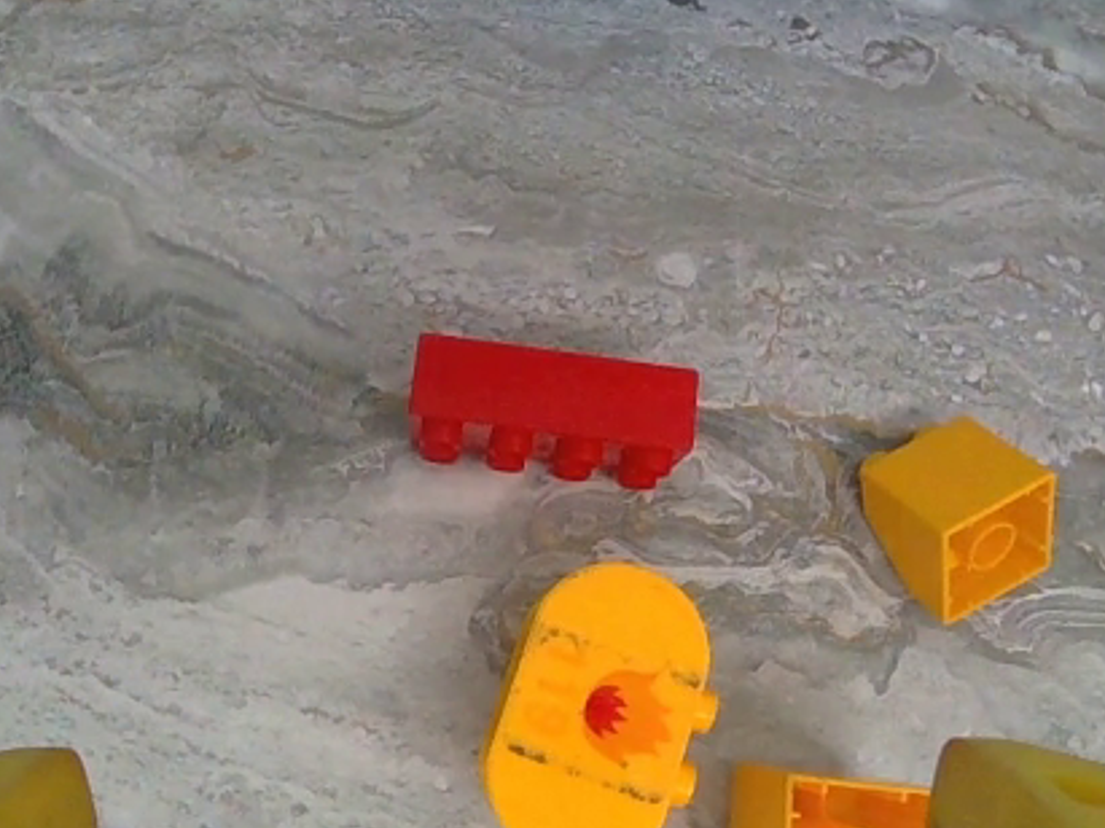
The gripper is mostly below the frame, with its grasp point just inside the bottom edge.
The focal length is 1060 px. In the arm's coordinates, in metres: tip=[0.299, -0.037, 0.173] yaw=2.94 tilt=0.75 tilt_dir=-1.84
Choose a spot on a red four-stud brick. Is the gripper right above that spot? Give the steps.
Red four-stud brick: pixel (555, 407)
Spot straight below the gripper: (467, 760)
Error right in the picture ≈ 0.019 m
Error up in the picture ≈ 0.075 m
Picture right, in the arm's axes = (cos(yaw), sin(yaw)) = (cos(2.94), sin(2.94)) = (-0.980, 0.200)
Picture up, in the arm's axes = (-sin(yaw), cos(yaw)) = (-0.200, -0.980)
Move = error right * picture right + error up * picture up = 0.019 * (-0.980, 0.200) + 0.075 * (-0.200, -0.980) = (-0.034, -0.070) m
Goal = tip + move = (0.299, -0.037) + (-0.034, -0.070) = (0.265, -0.107) m
Distance to move = sqrt((-0.034)^2 + (-0.070)^2) = 0.078 m
Lined up (within 0.02 m)? 0.078 >= 0.02, so no
